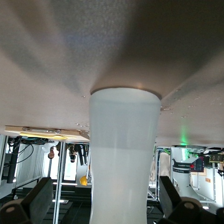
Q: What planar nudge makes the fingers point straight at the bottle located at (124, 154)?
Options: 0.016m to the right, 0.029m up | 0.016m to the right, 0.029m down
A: 0.016m to the right, 0.029m up
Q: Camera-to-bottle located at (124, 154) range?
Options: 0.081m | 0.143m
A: 0.143m
